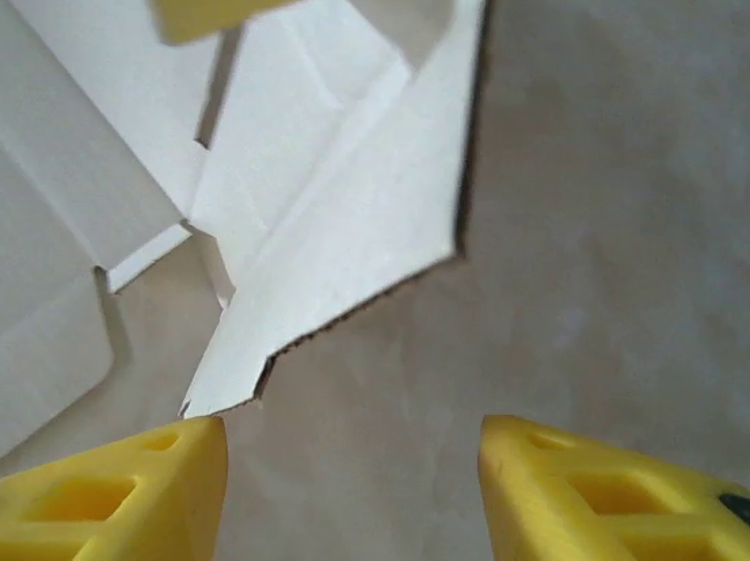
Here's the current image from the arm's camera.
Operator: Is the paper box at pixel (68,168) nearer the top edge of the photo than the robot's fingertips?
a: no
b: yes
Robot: b
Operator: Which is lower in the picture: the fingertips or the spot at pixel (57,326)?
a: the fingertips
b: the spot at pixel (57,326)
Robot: a
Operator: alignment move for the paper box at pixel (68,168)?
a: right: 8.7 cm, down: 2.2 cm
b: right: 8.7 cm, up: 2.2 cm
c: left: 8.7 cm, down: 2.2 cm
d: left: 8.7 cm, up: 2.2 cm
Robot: d
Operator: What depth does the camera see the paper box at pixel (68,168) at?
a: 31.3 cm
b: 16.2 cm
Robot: b
